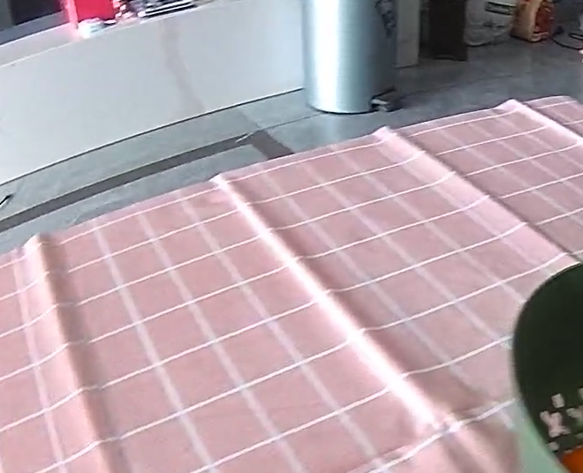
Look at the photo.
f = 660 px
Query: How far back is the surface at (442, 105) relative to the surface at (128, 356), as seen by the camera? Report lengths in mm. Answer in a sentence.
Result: Seen from the camera, the surface at (442, 105) lies further off than the surface at (128, 356) by about 1355 millimeters.
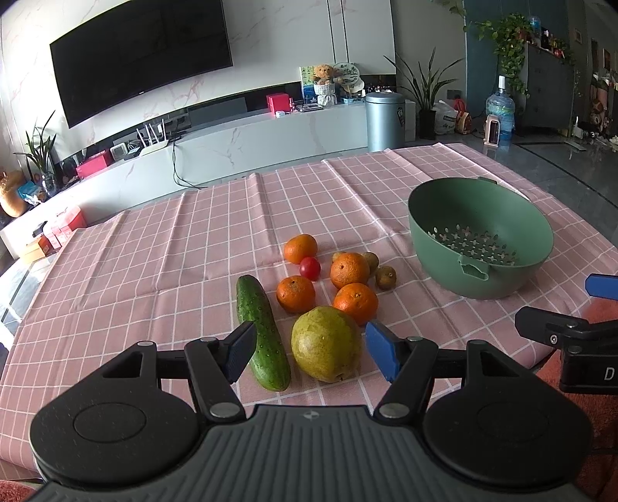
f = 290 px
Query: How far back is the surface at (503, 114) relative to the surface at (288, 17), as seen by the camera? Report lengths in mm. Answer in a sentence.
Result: Seen from the camera, the surface at (503, 114) lies further off than the surface at (288, 17) by about 393 millimeters.
